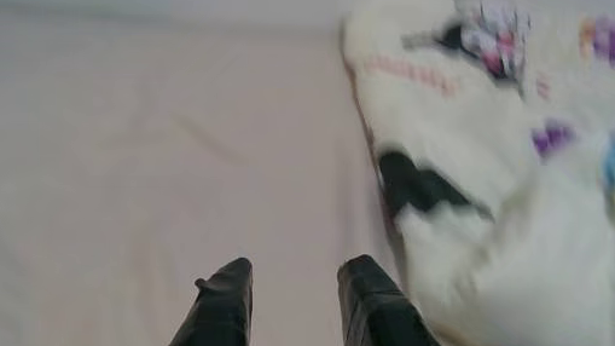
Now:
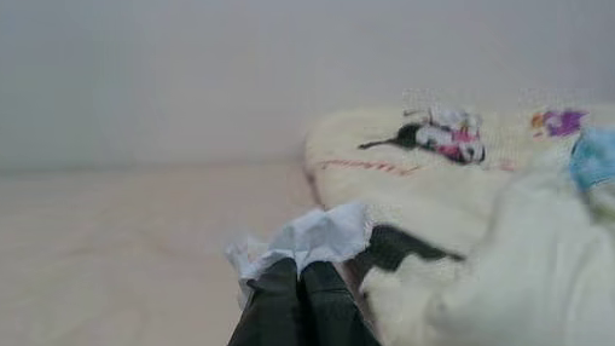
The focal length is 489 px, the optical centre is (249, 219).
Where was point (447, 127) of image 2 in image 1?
[495, 31]
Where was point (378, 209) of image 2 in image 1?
[418, 139]
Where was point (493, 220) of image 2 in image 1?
[528, 205]
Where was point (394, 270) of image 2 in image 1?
[426, 213]
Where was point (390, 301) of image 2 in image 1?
[422, 249]
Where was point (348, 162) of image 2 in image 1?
[391, 65]
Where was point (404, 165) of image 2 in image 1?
[445, 75]
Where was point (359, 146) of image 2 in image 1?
[403, 42]
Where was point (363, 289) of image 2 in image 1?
[397, 227]
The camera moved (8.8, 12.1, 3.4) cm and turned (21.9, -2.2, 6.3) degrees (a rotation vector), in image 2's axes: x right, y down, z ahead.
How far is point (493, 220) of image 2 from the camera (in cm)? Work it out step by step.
Match in image 1: (528, 205)
Lens distortion: small
With the camera's turn undone = (528, 205) rotated by (-21.9, 2.2, -6.3) degrees = (577, 366)
Parallax in y = 366 − 220 = 146 px
Pixels from centre = 366 − 219 = 147 px
Depth = (focal length × move down − pixels from centre × move ahead) ÷ parallax = (489 × 12.1 − 147 × 3.4) ÷ 146 = (5916.9 − 499.8) ÷ 146 = 5417.1 ÷ 146 = 37.1 cm
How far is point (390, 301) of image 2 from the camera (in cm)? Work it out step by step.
Match in image 1: (422, 249)
Lens distortion: small
With the camera's turn undone = (422, 249) rotated by (-21.9, 2.2, -6.3) degrees = (475, 429)
Parallax in y = 429 − 301 = 128 px
Pixels from centre = 429 − 219 = 210 px
Depth = (focal length × move down − pixels from centre × move ahead) ÷ parallax = (489 × 12.1 − 210 × 3.4) ÷ 128 = (5916.9 − 714) ÷ 128 = 5202.9 ÷ 128 = 40.6 cm
